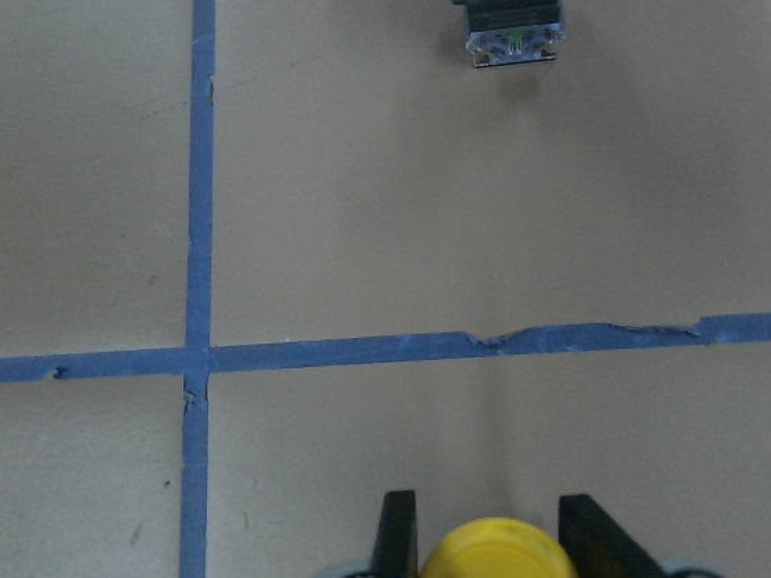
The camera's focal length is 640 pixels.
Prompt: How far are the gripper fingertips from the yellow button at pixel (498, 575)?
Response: My estimate: 2.2 cm.

